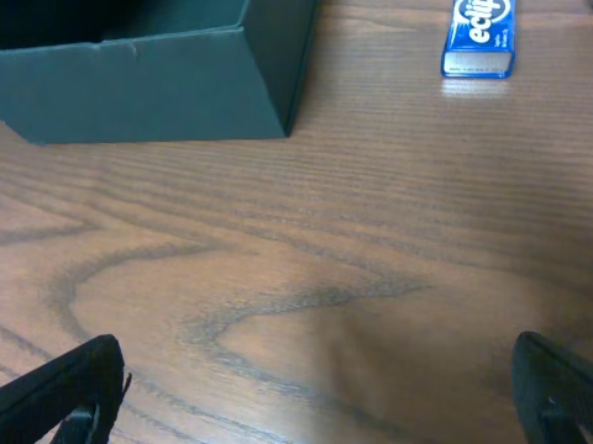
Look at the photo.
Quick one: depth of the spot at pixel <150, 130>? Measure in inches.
10.3 in
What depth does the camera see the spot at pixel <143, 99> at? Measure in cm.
23.3 cm
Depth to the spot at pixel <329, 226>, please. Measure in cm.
21.1 cm
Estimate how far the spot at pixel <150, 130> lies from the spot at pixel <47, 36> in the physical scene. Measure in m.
0.142 m
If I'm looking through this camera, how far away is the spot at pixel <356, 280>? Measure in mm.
193 mm
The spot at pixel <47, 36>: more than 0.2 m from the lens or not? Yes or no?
yes
